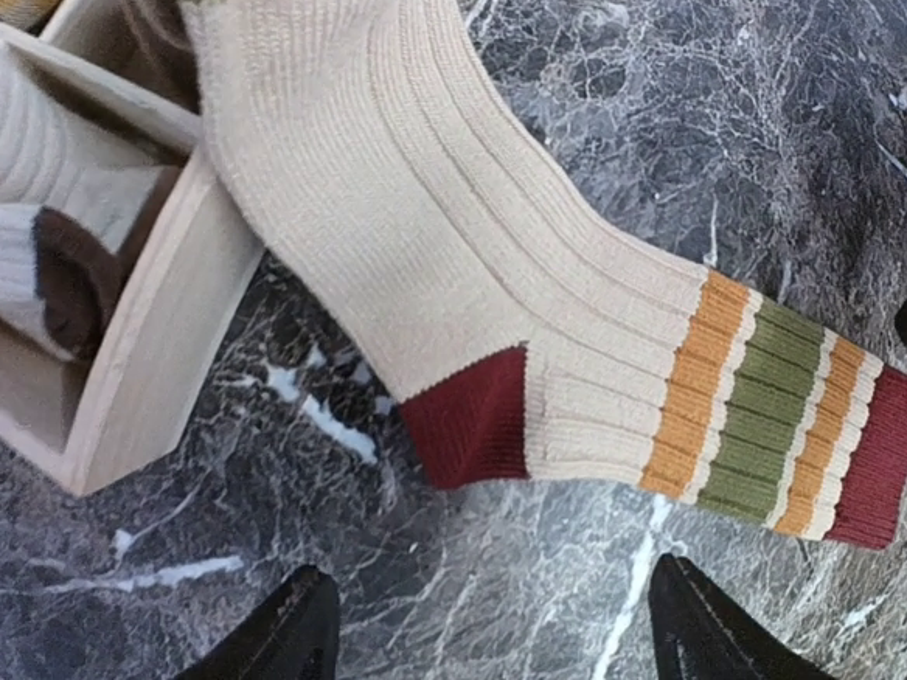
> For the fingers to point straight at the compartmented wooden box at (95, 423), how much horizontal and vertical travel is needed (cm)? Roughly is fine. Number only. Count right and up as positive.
(-8, +3)
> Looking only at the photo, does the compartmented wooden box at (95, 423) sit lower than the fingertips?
no
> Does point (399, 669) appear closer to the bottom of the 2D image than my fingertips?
yes
